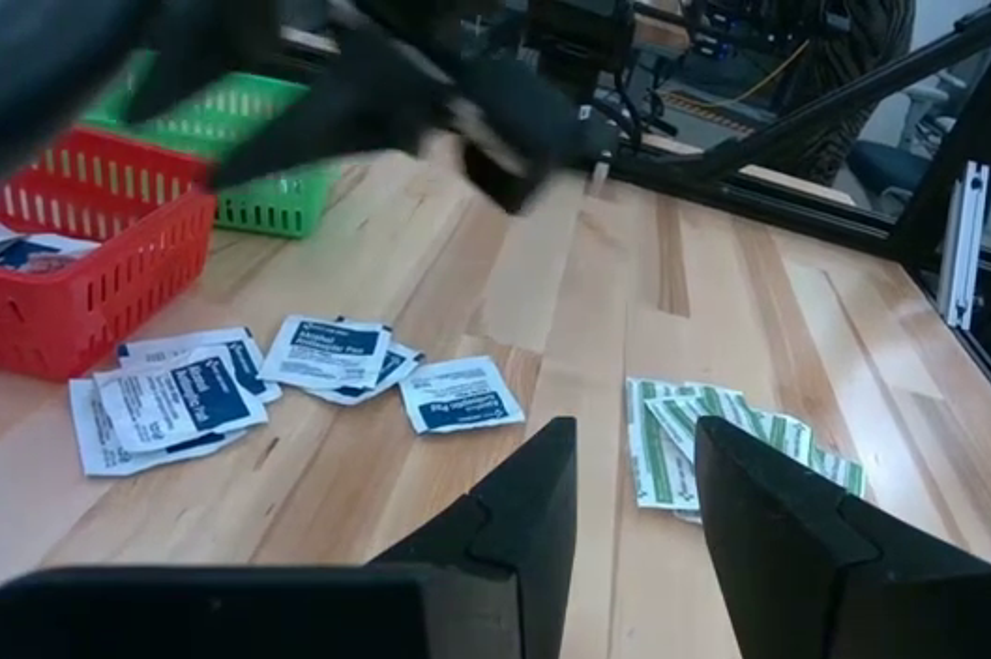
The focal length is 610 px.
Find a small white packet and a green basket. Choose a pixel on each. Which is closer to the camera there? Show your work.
Small white packet: at (458, 399), depth ≈ 27.7 cm
Green basket: at (270, 206), depth ≈ 33.2 cm
Compare the depths: 27.7 < 33.2
Answer: small white packet
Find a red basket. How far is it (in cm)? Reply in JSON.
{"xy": [107, 190], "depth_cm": 28.5}
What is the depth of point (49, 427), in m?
0.213
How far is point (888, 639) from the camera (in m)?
0.051
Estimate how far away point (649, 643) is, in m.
0.207
